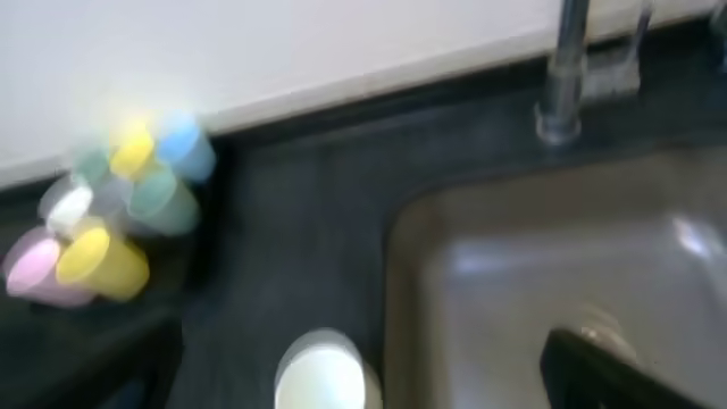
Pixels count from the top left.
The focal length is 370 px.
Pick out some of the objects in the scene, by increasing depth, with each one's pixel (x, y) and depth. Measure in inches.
white cup: [323, 369]; 11.7 in
metal sink: [629, 256]; 13.8 in
chrome faucet: [573, 80]; 15.4 in
yellow cup: [100, 261]; 17.8 in
green cup: [160, 201]; 18.7 in
pink cup: [32, 276]; 19.8 in
white cup: [66, 202]; 21.0 in
blue cup: [182, 143]; 21.0 in
yellow cup: [134, 157]; 21.8 in
green cup: [90, 167]; 22.7 in

